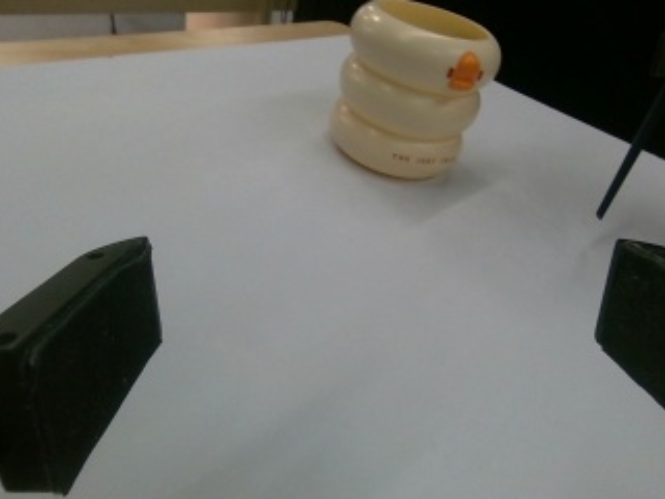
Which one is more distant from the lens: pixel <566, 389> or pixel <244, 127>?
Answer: pixel <244, 127>
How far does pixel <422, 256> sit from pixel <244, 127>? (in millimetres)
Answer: 170 millimeters
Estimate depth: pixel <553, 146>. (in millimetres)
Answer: 440 millimeters
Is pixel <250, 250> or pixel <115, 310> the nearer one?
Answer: pixel <115, 310>
